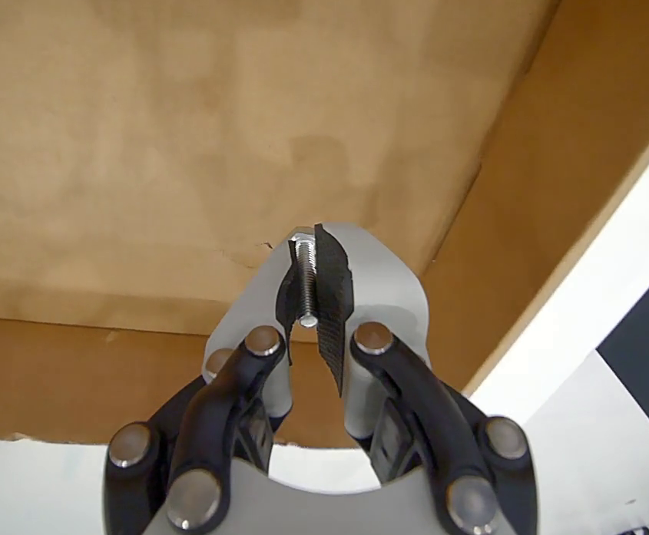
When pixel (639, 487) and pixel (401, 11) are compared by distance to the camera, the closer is pixel (401, 11).
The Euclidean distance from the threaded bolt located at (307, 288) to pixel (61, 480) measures 339 mm.
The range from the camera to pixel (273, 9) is 115 mm.
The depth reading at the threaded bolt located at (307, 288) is 125 mm.
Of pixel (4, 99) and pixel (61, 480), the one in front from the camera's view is pixel (4, 99).
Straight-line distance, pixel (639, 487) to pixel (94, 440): 4405 mm.
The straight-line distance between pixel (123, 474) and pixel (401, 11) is 147 mm.
